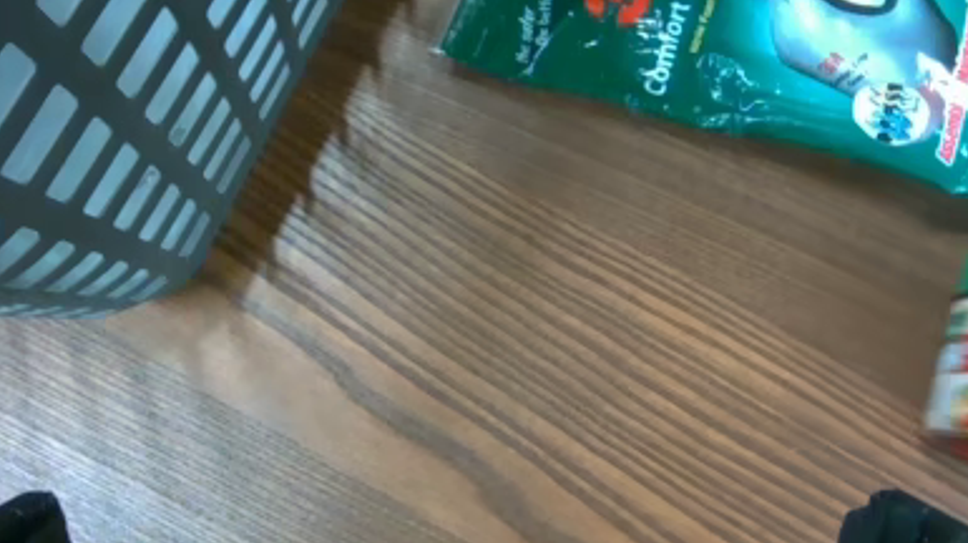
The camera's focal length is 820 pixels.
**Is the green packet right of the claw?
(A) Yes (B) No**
(A)

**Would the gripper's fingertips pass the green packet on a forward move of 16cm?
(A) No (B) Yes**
(A)

